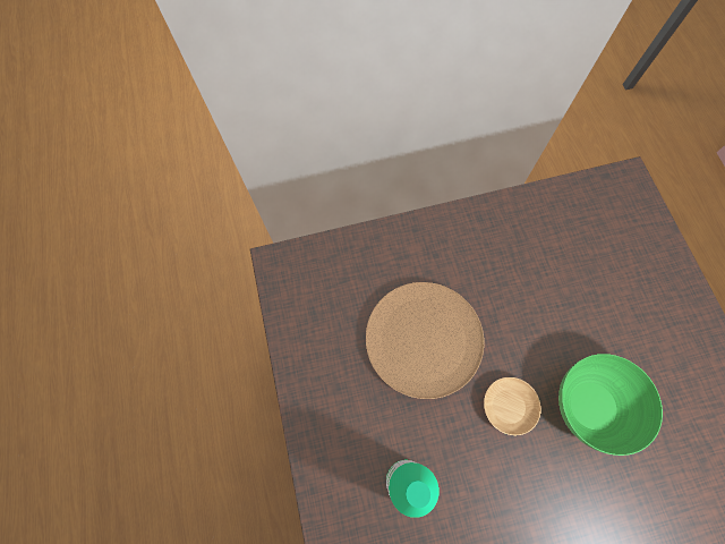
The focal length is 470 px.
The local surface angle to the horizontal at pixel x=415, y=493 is 0°.
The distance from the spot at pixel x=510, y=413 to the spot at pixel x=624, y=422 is 18.6cm.
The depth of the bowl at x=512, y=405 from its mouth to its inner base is 2.0cm.
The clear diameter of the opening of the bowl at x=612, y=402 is 15.2cm.
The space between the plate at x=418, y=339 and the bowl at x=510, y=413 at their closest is 3.1cm.
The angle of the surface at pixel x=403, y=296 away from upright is 69°.
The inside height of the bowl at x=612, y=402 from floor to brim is 6.6cm.
